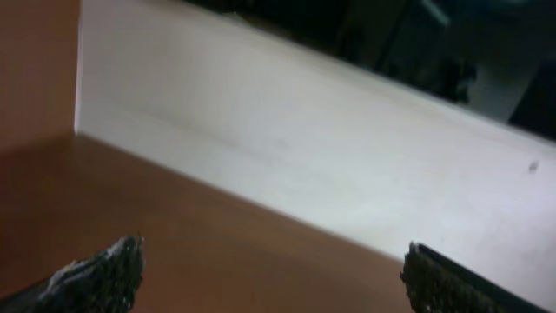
white wall position in the image = [304, 149]
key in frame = no
